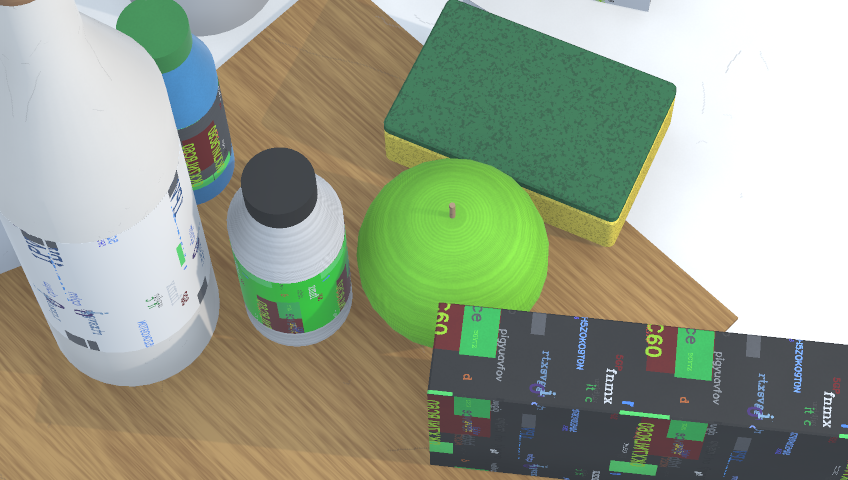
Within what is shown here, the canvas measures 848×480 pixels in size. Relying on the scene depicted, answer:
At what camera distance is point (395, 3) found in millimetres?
1028

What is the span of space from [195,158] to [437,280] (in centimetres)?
13.0

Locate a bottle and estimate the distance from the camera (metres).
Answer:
(290, 249), 0.871 metres

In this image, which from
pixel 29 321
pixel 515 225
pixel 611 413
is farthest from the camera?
pixel 29 321

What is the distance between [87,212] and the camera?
0.786m

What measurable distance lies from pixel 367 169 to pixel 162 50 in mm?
147

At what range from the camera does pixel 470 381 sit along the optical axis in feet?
2.784

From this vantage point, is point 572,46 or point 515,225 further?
point 572,46

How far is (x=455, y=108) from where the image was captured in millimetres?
963

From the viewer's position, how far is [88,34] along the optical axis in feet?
2.454

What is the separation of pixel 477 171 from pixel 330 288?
3.14 inches

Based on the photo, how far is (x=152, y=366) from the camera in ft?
3.047

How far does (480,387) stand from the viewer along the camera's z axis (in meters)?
0.848

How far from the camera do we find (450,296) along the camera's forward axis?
0.890 meters

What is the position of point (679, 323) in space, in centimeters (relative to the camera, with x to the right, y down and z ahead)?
(11.4, 3.7, 95.3)

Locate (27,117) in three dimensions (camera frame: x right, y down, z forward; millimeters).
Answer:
(-139, -43, 751)

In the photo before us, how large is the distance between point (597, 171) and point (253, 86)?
0.567 ft

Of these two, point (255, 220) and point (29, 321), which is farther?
point (29, 321)
